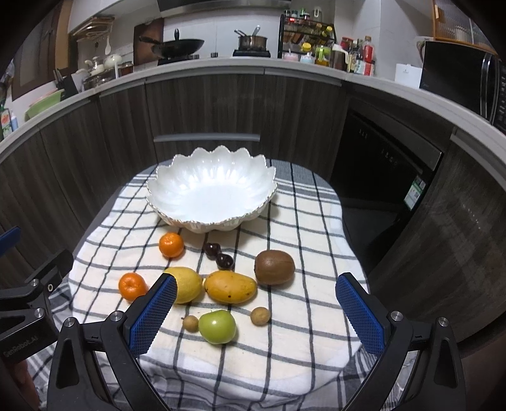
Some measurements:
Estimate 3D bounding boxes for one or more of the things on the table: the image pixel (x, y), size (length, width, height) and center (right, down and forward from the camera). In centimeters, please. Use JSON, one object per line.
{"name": "green apple", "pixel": [218, 327], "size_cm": [4.6, 4.1, 4.4], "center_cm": [-4.5, 16.0, 21.2]}
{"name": "small brown longan", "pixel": [260, 315], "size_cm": [2.4, 2.4, 2.2], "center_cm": [0.9, 15.5, 23.9]}
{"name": "yellow mango", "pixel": [224, 286], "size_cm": [7.2, 4.3, 3.6], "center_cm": [-3.3, 12.4, 26.4]}
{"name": "brown kiwi", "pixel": [272, 267], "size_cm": [5.7, 4.0, 4.6], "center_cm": [3.2, 10.2, 28.6]}

